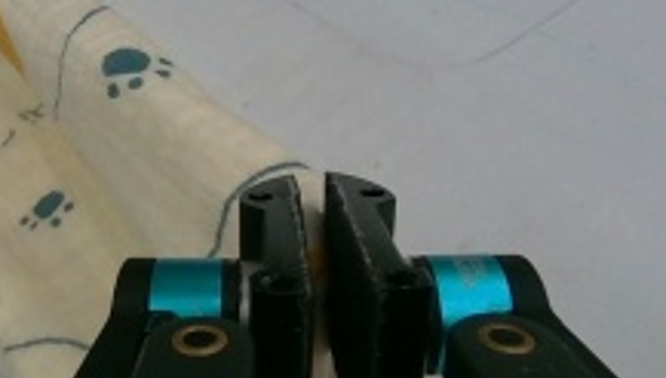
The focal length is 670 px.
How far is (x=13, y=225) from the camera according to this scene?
0.608 ft

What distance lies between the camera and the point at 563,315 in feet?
0.496

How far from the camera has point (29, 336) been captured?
0.157 metres

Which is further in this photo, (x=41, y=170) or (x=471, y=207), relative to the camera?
(x=41, y=170)

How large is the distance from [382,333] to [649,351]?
0.090 m

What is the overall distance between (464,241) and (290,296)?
0.098 meters

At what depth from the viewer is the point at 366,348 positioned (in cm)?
8.0

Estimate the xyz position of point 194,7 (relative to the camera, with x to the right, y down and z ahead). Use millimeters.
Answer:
(-52, -67, 246)

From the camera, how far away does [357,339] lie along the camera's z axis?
0.084 meters

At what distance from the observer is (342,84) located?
207mm

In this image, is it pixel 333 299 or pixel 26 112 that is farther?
pixel 26 112

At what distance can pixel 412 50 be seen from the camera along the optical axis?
0.212 metres

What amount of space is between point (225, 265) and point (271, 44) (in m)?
0.154

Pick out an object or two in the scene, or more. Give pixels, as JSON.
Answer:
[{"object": "fabric", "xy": [84, 130]}]

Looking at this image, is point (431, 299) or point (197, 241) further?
point (197, 241)

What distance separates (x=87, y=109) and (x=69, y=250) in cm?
5.1

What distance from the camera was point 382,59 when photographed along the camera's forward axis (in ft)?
0.694

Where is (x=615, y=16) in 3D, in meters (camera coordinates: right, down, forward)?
(0.081, -0.050, 0.208)
